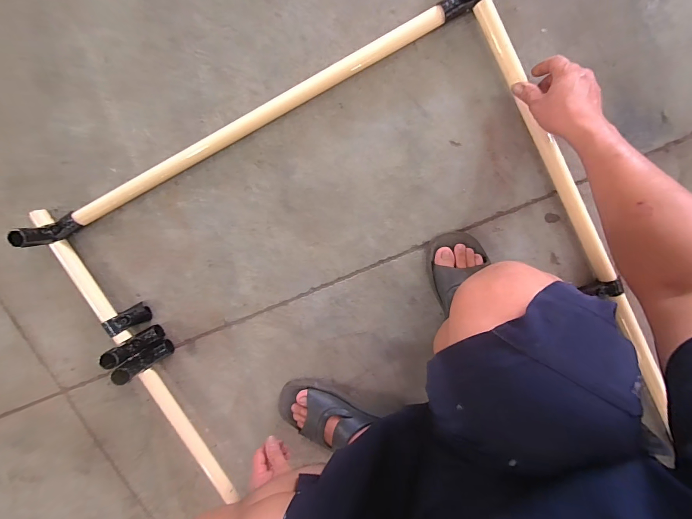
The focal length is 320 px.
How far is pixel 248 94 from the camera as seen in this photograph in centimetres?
56.1

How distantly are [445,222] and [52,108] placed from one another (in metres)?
0.727

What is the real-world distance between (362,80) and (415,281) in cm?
36.8

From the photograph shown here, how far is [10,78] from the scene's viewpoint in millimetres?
558

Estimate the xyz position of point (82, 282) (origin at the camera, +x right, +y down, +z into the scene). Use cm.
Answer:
(-49.8, 4.4, 61.3)

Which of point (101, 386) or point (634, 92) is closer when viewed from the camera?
point (634, 92)

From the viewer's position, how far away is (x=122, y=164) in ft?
1.928

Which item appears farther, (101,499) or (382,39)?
(101,499)

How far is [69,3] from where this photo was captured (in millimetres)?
564

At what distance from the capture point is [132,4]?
1.816ft

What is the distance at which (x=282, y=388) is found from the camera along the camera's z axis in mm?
662

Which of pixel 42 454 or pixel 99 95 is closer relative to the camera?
pixel 99 95

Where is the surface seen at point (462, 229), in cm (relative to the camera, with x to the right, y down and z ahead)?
(21.3, -5.4, 59.5)

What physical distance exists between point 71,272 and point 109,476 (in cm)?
50.1

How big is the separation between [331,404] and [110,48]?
76.3 centimetres

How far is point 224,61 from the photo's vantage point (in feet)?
1.823

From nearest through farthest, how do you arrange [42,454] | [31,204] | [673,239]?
[673,239] → [31,204] → [42,454]

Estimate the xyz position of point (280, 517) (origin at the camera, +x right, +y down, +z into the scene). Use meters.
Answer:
(-0.067, 0.263, 0.330)

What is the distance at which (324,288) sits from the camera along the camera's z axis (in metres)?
0.620

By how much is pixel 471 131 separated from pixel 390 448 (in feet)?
1.689

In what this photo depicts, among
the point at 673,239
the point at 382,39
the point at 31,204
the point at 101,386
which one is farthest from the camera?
the point at 101,386

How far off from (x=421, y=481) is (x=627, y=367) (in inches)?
10.36

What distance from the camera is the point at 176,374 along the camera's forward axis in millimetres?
678
